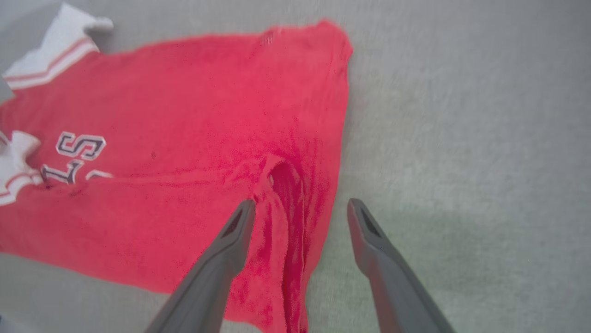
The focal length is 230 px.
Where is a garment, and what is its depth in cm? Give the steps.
Pixel: (179, 127)
Edge pixels: (151, 290), (181, 39)
Span in pixels = √((181 − 151)² + (290 − 39)²) = 253 px
Actual span ≈ 23.1 cm
Depth = focal length × actual span ÷ span in pixels = 230 × 23.1 ÷ 253 = 21.0 cm
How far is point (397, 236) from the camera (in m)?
0.147
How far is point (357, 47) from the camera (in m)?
0.190
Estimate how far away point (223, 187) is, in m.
0.175
